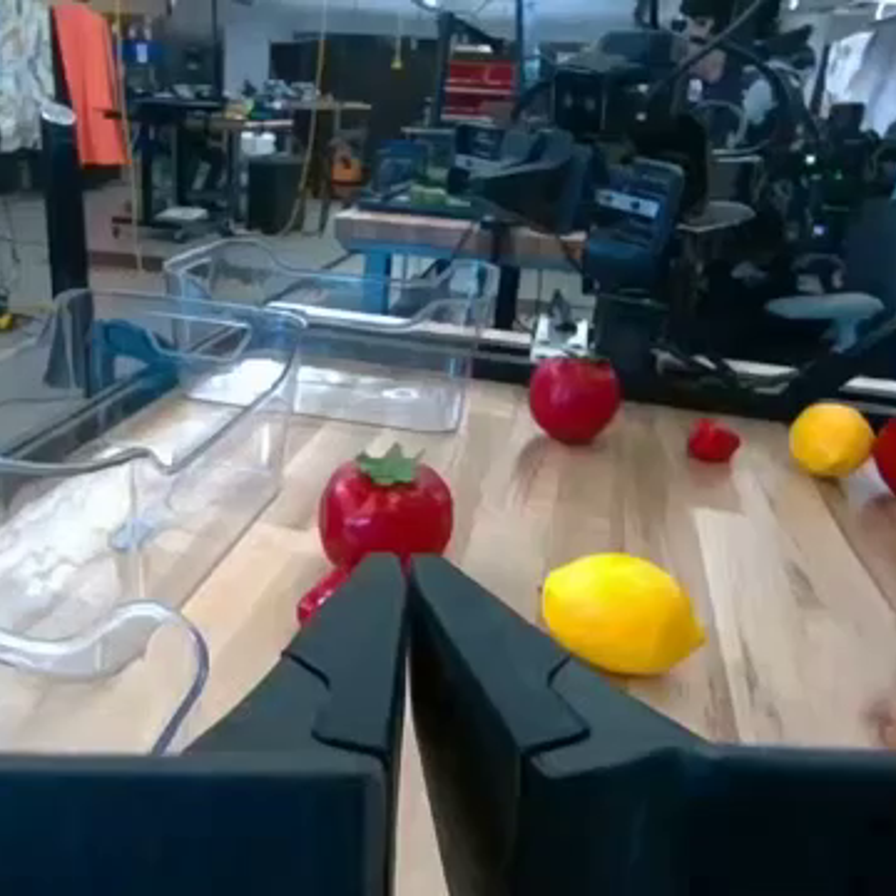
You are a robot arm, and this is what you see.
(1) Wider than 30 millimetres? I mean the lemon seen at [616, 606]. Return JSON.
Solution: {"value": true}
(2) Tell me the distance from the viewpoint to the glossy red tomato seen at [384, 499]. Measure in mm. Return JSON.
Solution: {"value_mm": 388}
